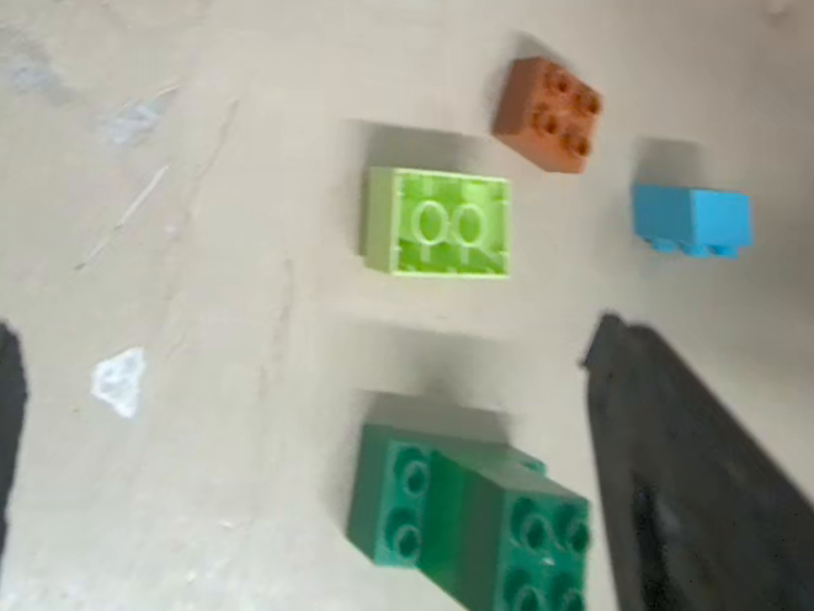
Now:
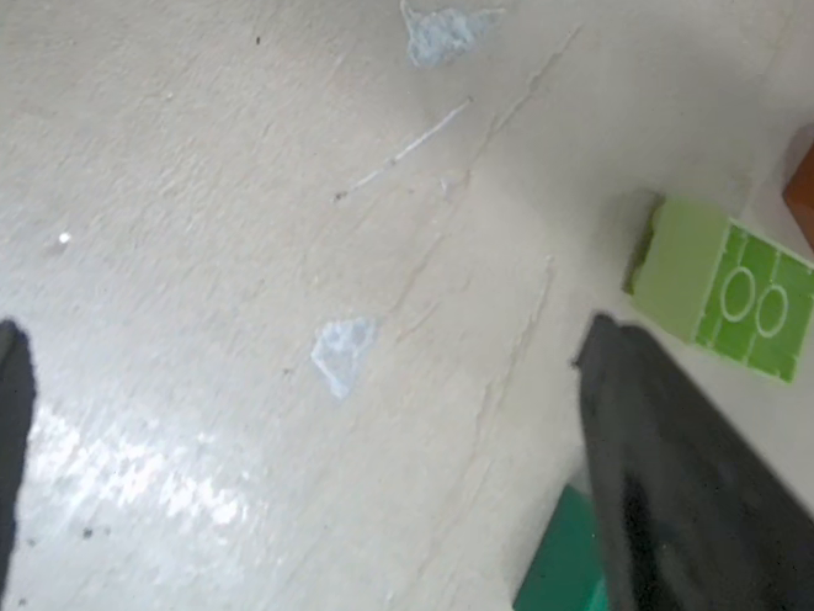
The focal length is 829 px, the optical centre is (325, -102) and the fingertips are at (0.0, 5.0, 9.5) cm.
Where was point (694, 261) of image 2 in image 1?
[385, 211]
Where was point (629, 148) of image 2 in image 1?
[329, 146]
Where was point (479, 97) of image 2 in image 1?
[178, 155]
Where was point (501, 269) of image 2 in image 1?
[242, 274]
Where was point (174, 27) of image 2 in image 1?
out of view
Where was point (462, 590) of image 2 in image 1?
[292, 536]
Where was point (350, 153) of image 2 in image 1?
[79, 233]
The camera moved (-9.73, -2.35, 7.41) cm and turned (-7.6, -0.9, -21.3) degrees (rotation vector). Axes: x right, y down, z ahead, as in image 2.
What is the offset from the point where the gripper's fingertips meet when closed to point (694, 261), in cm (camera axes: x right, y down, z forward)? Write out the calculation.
Match in image 1: (385, 211)
Lens distortion: small
With the camera's turn undone = (385, 211) rotated by (7.6, 0.9, 21.3) degrees = (302, 96)
Disparity in x = 302 - 694 = -392 px
Pixels from centre = 302 - 325 = -23 px
Depth = (focal length * move right - pixels from centre * move ahead) / disparity = (829 * (-9.73) - (-23) * 7.41) / (-392) = (-8066.17 - (-170.43)) / (-392) = -7895.74 / (-392) = 20.1 cm
Right of the camera ~ 9.0 cm
Down from the camera ~ 8.3 cm
From the fingertips = (right, down, depth) - fingertips = (9.0, 8.3, 20.1) - (0.0, 5.0, 9.5) = (9.0, 3.3, 10.6) cm
Would the fingertips close on that exact spot? no
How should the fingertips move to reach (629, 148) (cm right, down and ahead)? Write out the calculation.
Match in image 1: (329, 146)
Lens distortion: small
With the camera's turn undone = (329, 146) rotated by (7.6, 0.9, 21.3) degrees = (274, 20)
Disparity in x = 274 - 629 = -355 px
Pixels from centre = 274 - 325 = -51 px
Depth = (focal length * move right - pixels from centre * move ahead) / disparity = (829 * (-9.73) - (-51) * 7.41) / (-355) = (-8066.17 - (-377.91)) / (-355) = -7688.26 / (-355) = 21.7 cm
Right of the camera ~ 8.0 cm
Down from the camera ~ 6.2 cm
From the fingertips = (right, down, depth) - fingertips = (8.0, 6.2, 21.7) - (0.0, 5.0, 9.5) = (8.0, 1.2, 12.2) cm
Would the fingertips close on that exact spot? no
